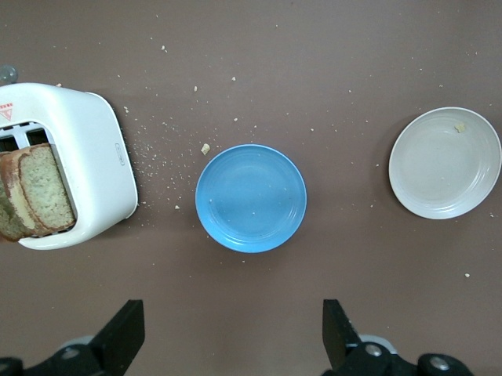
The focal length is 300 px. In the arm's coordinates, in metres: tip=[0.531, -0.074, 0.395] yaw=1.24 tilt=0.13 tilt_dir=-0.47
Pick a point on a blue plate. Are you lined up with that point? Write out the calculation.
Blue plate: pixel (249, 192)
Going straight down, the gripper lands at: (252, 179)
Error right in the picture ~ -0.004 m
Error up in the picture ~ -0.025 m
Picture right, in the arm's axes = (cos(yaw), sin(yaw)) = (cos(1.24), sin(1.24)) = (0.325, 0.946)
Picture up, in the arm's axes = (-sin(yaw), cos(yaw)) = (-0.946, 0.325)
Move = error right * picture right + error up * picture up = -0.004 * (0.325, 0.946) + (-0.025) * (-0.946, 0.325) = (0.022, -0.012) m
Target = tip + move = (0.531, -0.074) + (0.022, -0.012) = (0.553, -0.086) m
Length of the move = sqrt(0.022**2 + (-0.012)**2) = 0.025 m
Lined up (within 0.02 m)? 0.025 >= 0.02, so no
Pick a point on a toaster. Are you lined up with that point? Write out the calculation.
Toaster: pixel (74, 121)
Going straight down, the gripper lands at: (252, 179)
Error right in the picture ~ -0.233 m
Error up in the picture ~ 0.106 m
Picture right, in the arm's axes = (cos(yaw), sin(yaw)) = (cos(1.24), sin(1.24)) = (0.325, 0.946)
Picture up, in the arm's axes = (-sin(yaw), cos(yaw)) = (-0.946, 0.325)
Move = error right * picture right + error up * picture up = -0.233 * (0.325, 0.946) + 0.106 * (-0.946, 0.325) = (-0.176, -0.186) m
Target = tip + move = (0.531, -0.074) + (-0.176, -0.186) = (0.355, -0.260) m
Length of the move = sqrt((-0.176)**2 + (-0.186)**2) = 0.256 m
Lined up (within 0.02 m)? 0.256 >= 0.02, so no
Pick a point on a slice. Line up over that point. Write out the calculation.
Slice: pixel (30, 175)
Going straight down, the gripper lands at: (252, 179)
Error right in the picture ~ -0.267 m
Error up in the picture ~ 0.039 m
Picture right, in the arm's axes = (cos(yaw), sin(yaw)) = (cos(1.24), sin(1.24)) = (0.325, 0.946)
Picture up, in the arm's axes = (-sin(yaw), cos(yaw)) = (-0.946, 0.325)
Move = error right * picture right + error up * picture up = -0.267 * (0.325, 0.946) + 0.039 * (-0.946, 0.325) = (-0.124, -0.240) m
Target = tip + move = (0.531, -0.074) + (-0.124, -0.240) = (0.407, -0.314) m
Length of the move = sqrt((-0.124)**2 + (-0.240)**2) = 0.270 m
Already lined up (within 0.02 m)? 0.270 >= 0.02, so no
